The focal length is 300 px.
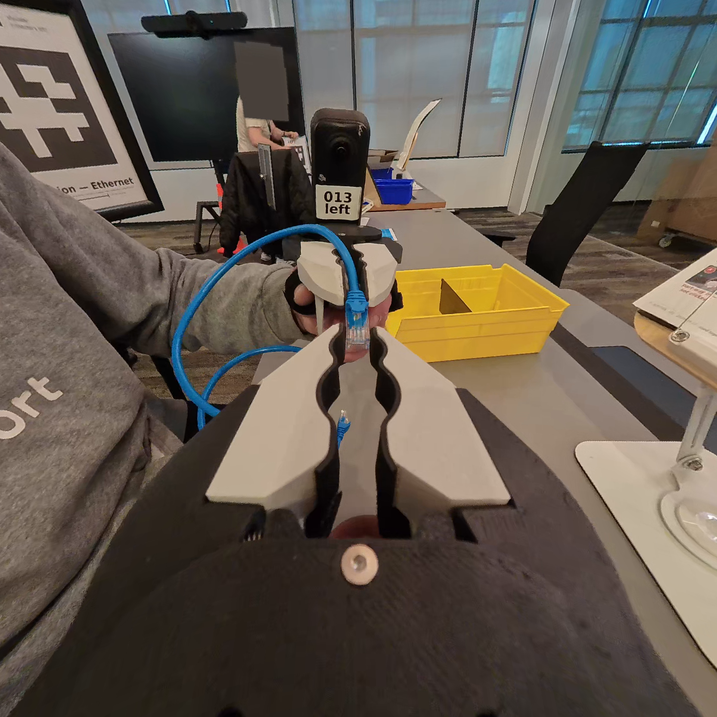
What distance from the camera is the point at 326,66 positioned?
3.945 metres

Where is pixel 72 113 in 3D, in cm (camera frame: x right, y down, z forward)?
(-48.7, -41.7, 51.2)

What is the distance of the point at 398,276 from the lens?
2.125 feet

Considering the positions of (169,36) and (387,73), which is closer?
(169,36)

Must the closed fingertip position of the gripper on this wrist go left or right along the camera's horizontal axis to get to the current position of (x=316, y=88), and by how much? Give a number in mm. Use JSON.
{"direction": "left", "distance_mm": 572}

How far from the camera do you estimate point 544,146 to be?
4.261 metres

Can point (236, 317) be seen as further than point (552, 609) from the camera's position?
Yes

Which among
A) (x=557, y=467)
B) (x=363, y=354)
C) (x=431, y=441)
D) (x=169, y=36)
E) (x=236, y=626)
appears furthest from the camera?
(x=169, y=36)

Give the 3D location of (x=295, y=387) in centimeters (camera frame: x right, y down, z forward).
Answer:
(-2.0, 0.9, 9.4)

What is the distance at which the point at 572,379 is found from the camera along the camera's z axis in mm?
497

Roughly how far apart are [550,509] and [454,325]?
45.5 centimetres

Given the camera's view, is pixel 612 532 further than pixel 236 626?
Yes

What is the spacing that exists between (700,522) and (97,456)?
1.926 ft

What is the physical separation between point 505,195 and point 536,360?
545.0cm

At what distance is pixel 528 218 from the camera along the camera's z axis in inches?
176.73

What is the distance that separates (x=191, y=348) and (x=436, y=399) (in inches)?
17.20

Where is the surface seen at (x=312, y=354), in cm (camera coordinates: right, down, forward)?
(-1.7, -0.1, 10.9)

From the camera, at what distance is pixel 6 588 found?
0.214 meters

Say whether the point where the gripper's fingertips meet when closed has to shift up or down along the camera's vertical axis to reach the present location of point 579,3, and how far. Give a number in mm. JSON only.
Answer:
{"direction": "up", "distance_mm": 4101}

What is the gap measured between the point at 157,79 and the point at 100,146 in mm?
3687

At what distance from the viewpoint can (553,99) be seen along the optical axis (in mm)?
3943

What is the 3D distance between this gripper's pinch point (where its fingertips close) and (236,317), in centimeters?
26.2

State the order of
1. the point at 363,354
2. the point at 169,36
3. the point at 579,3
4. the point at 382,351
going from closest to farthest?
the point at 382,351, the point at 363,354, the point at 169,36, the point at 579,3

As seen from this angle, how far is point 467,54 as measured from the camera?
392.8cm

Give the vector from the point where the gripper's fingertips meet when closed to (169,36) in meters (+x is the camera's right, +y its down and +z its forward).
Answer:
(-1.749, -2.964, 2.629)

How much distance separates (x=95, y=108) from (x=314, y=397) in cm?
78.0

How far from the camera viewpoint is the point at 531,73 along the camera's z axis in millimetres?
4006
